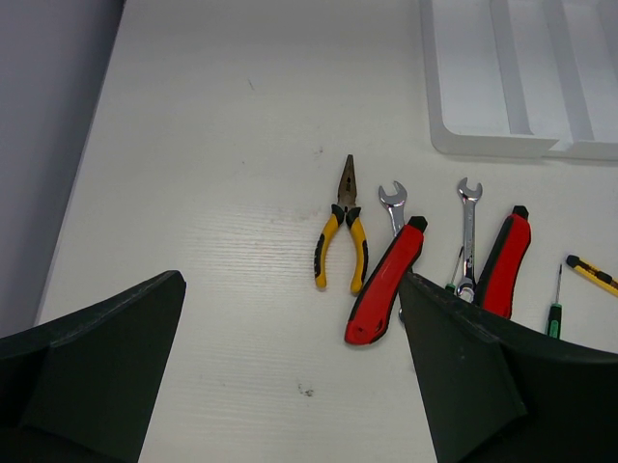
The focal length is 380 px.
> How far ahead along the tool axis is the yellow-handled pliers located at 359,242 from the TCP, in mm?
174mm along the approach axis.
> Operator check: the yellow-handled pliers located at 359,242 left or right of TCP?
Right, no doubt.
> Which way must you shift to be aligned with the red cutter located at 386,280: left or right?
Right, I think.
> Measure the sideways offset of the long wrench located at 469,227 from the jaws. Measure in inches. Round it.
8in right to line up with the long wrench located at 469,227.
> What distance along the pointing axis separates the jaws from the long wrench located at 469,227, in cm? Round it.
Still 20cm.
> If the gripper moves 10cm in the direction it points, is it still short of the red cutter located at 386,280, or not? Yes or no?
yes
